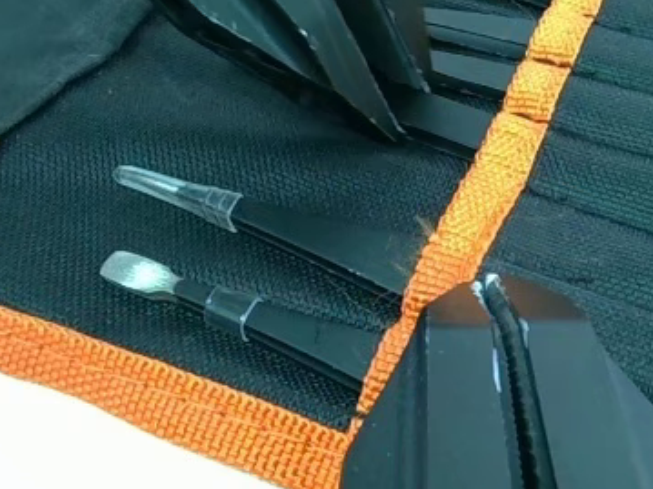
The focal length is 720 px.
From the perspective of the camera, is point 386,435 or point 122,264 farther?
point 122,264

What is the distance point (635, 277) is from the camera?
0.351 ft

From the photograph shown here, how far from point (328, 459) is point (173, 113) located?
76 mm

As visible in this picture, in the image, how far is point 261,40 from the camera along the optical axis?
0.118m

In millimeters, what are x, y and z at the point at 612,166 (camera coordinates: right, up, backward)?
(49, 14, -119)

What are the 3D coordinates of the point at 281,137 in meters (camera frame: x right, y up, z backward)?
(-0.008, 0.020, -0.136)

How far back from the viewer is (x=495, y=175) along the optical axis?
0.122 m

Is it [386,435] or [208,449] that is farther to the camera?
[208,449]

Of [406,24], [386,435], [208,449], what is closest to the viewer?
[386,435]

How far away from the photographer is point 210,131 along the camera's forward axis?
0.457 feet

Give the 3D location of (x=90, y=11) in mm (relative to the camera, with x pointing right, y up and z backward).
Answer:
(-51, 51, -163)

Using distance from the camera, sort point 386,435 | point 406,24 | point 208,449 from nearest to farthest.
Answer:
point 386,435
point 208,449
point 406,24

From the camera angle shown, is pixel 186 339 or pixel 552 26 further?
pixel 552 26

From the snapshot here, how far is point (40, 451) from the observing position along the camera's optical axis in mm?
108

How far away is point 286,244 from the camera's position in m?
0.121

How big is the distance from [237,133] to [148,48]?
3.5 cm

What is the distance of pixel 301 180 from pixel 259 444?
0.048m

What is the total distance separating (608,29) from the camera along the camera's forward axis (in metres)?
0.140

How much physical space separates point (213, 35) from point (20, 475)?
0.076 meters

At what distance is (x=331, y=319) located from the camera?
0.113 m

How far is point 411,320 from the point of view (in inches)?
4.27

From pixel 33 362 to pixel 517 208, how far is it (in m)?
0.081

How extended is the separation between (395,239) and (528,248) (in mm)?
22
